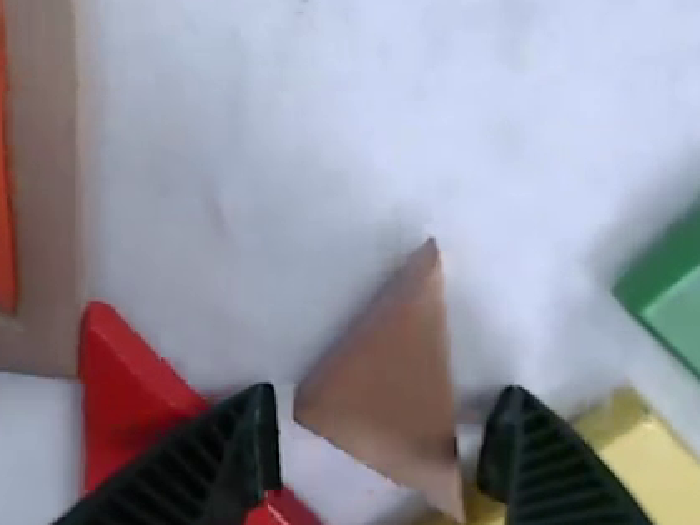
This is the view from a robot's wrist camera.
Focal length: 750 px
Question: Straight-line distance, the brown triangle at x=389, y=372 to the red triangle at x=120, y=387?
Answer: 42mm

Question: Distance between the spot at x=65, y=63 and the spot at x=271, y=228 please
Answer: 36mm

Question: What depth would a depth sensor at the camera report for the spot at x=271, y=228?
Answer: 112mm

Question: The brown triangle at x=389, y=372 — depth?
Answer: 109mm

